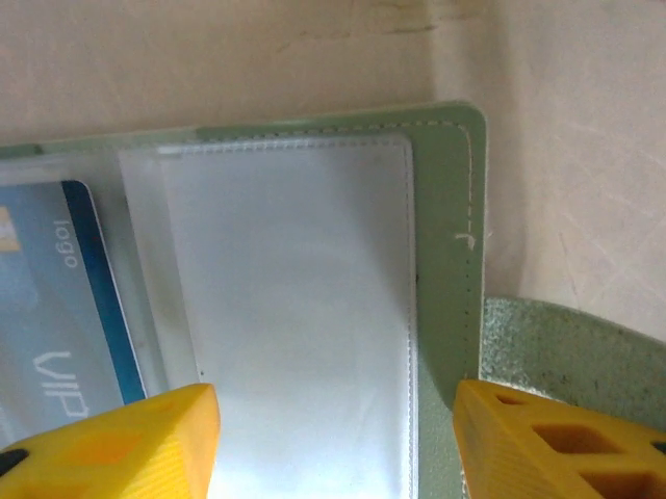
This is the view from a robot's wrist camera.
Camera-to-pixel (289,390) range (meters)? Roughly is fine.
0.10 meters
For my depth test, please say which of pixel (592,124) and pixel (88,414) is the farther object.
Pixel (88,414)
is pixel (111,370) closer than 0.2 meters to the camera
Answer yes or no.
Yes
Between pixel (88,414) and pixel (592,124), what's the distance (meters)? Roughly is fine.
0.14 meters
